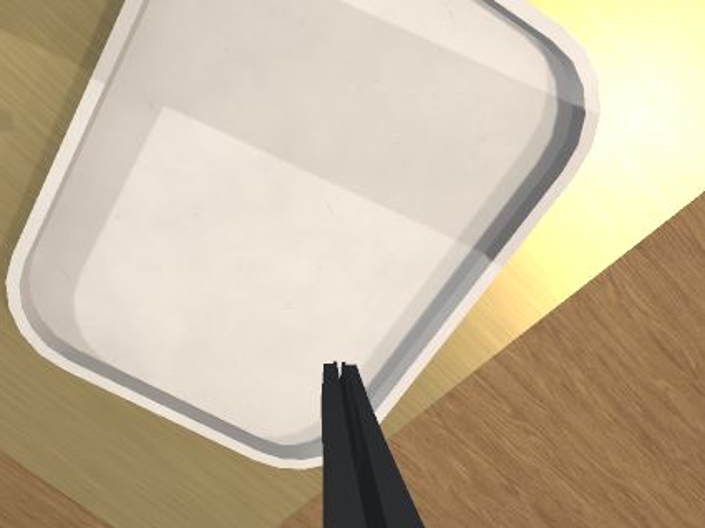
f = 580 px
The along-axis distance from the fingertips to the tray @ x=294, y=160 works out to 22 cm.
